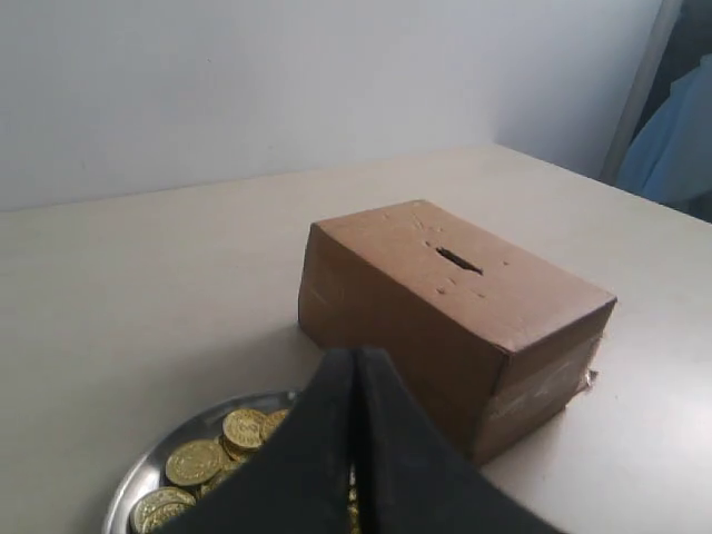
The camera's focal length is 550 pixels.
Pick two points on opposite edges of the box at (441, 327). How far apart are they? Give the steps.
True size ~ 23.0 cm
Endpoints: (305, 258), (574, 394)
Size in the image = sqrt((574 - 305)**2 + (394 - 258)**2) = 301 px
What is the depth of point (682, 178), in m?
1.507
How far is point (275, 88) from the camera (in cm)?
74.9
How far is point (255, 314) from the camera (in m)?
0.494
